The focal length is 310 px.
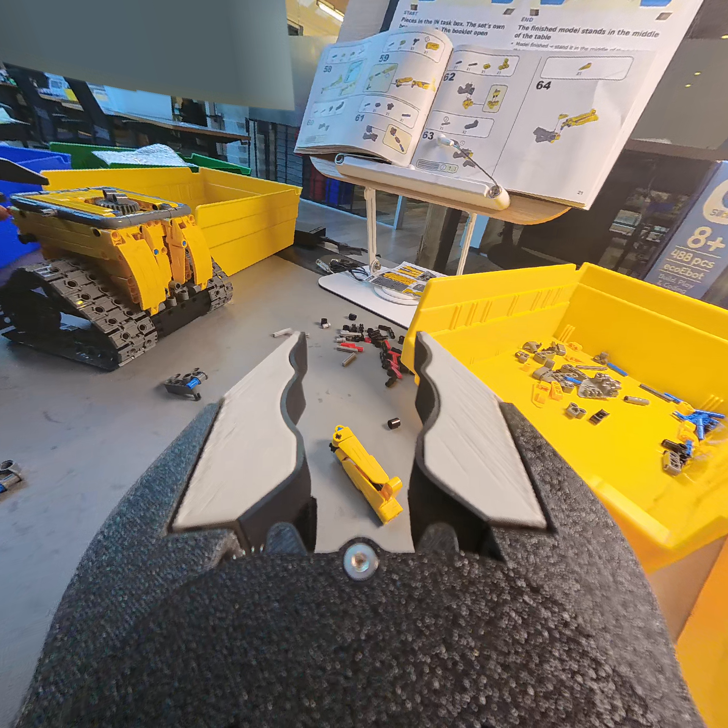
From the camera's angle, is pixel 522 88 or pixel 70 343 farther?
pixel 522 88

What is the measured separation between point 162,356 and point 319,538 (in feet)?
0.72

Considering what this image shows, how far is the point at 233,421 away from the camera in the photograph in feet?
0.28

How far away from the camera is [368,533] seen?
18.0cm

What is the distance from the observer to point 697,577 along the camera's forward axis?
0.18 metres

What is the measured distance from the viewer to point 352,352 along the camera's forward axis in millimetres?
331

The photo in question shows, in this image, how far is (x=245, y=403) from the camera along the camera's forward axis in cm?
9.1

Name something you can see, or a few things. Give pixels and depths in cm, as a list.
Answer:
- stand (432,189): 33.6 cm
- small yellow brick assembly (366,476): 19.5 cm

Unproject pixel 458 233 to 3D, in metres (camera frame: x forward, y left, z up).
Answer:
(3.700, -1.141, 1.582)

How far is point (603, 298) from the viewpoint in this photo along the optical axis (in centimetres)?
37.7

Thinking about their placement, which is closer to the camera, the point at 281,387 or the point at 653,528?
the point at 281,387

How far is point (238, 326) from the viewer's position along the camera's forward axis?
342mm

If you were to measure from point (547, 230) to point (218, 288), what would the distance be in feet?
7.35

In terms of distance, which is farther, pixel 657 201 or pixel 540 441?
pixel 657 201

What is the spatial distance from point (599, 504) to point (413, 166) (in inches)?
14.76

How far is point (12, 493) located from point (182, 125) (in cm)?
346.8

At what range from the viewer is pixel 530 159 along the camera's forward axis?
0.30m

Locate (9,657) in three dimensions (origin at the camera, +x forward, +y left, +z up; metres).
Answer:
(0.121, 0.141, -0.116)
